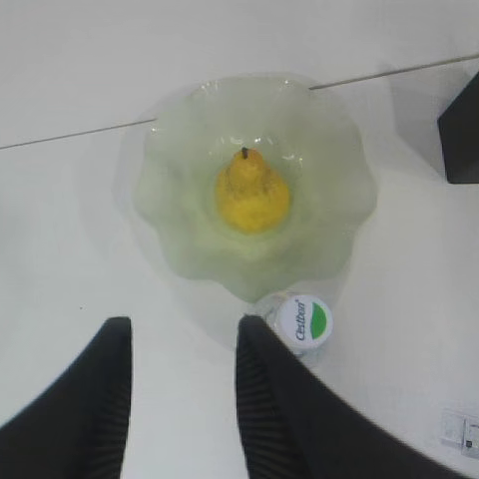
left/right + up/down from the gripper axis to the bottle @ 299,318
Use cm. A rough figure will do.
Right: 7 cm, down: 8 cm.
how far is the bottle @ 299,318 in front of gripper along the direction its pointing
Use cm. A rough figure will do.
15 cm.
